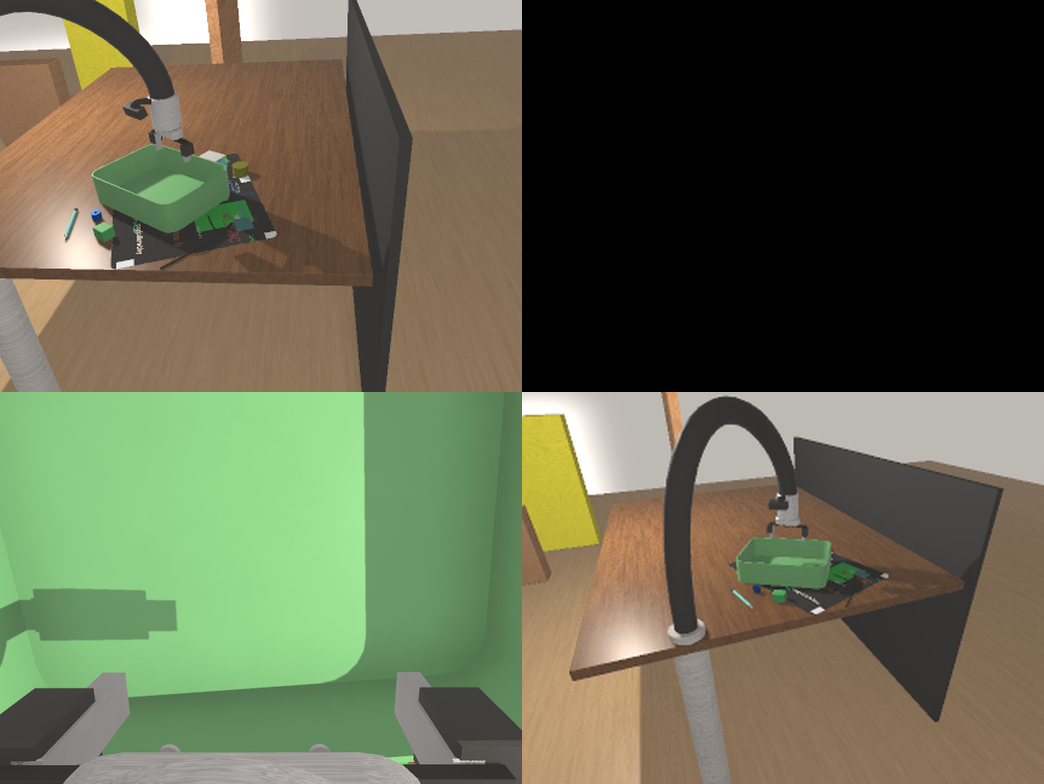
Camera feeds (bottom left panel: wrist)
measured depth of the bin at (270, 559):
22 cm.
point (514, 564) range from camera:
19 cm.
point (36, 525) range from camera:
22 cm.
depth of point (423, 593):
22 cm.
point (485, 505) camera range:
20 cm.
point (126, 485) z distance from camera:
21 cm.
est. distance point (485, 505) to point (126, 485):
20 cm.
